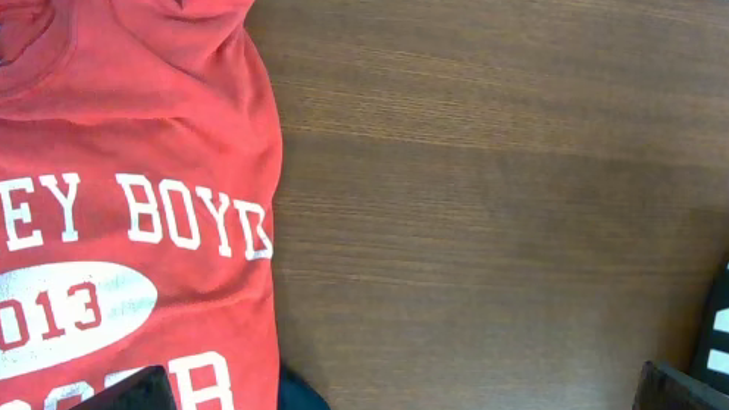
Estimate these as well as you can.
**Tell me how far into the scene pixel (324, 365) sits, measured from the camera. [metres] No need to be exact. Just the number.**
0.33

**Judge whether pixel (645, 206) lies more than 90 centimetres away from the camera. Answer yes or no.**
No.

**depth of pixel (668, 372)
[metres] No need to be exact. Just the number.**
0.08

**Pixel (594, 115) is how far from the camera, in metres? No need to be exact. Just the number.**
0.37

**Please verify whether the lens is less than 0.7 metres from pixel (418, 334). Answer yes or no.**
Yes.

